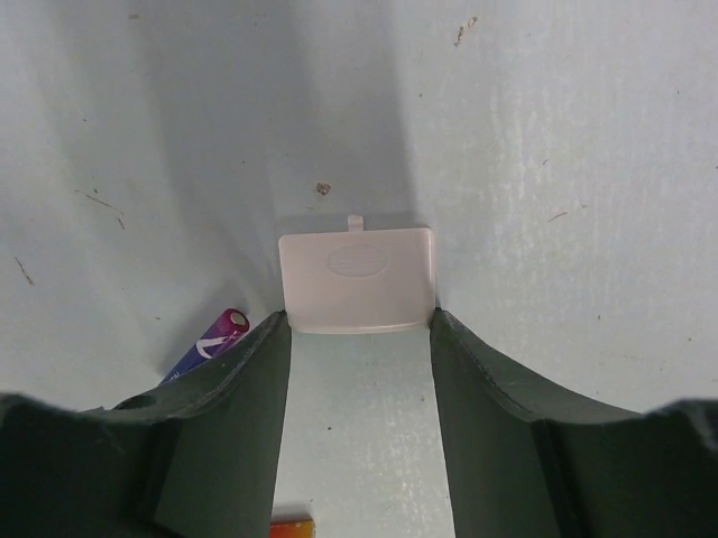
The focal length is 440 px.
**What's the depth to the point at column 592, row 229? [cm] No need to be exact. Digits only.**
14

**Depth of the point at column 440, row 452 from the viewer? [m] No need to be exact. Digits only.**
0.10

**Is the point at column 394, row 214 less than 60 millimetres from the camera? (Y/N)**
N.

